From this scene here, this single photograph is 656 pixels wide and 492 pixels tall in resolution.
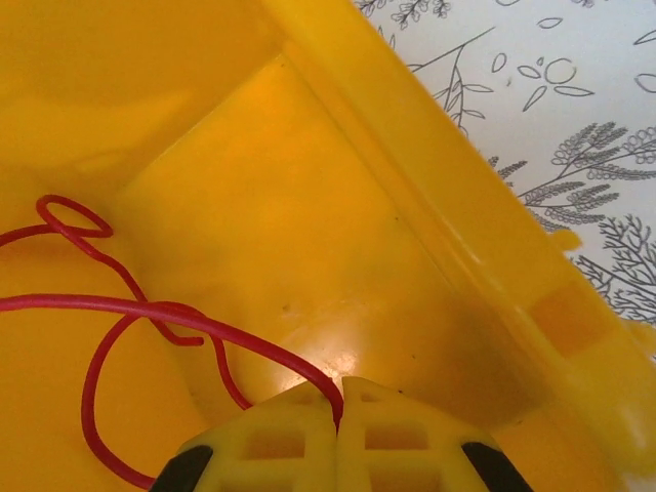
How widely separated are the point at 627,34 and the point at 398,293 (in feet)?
0.33

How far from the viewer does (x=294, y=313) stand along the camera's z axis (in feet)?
0.43

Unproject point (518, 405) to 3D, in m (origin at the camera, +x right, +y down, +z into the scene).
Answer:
(0.053, 0.045, 0.111)

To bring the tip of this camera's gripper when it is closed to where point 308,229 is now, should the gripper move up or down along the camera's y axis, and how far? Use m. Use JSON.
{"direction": "up", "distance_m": 0.041}

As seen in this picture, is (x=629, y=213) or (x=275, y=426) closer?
(x=275, y=426)

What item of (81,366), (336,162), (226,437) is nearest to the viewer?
(226,437)

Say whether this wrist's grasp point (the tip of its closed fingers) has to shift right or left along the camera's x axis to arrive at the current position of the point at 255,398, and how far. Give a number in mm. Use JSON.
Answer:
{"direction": "left", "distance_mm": 26}

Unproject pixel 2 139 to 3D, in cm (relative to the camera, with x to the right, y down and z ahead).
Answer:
(-9.3, -3.0, 11.2)

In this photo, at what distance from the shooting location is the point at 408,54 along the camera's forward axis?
13.3cm

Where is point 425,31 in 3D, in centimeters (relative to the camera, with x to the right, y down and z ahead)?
(3.2, -7.1, 13.2)

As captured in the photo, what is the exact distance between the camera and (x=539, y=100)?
120 millimetres

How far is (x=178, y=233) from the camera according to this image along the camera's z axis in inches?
5.63

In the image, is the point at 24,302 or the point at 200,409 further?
the point at 200,409

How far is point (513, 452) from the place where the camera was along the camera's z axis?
0.11m

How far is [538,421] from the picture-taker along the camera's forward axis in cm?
11.0

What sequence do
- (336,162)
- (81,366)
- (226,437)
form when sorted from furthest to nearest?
1. (336,162)
2. (81,366)
3. (226,437)

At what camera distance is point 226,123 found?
143 millimetres

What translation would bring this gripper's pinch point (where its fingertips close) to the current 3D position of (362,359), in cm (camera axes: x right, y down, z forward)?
(0.9, 0.0, 3.2)

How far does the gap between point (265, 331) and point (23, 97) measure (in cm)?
9.7

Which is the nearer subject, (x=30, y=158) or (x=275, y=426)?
(x=275, y=426)

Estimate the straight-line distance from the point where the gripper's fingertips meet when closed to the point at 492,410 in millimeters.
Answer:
50

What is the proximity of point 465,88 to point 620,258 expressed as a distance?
6.8cm

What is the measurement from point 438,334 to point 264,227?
2.59 inches

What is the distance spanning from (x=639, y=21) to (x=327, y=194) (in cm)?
10.3

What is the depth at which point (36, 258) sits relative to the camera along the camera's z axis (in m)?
0.12

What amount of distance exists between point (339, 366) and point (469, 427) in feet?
0.21

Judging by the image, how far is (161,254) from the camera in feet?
0.47
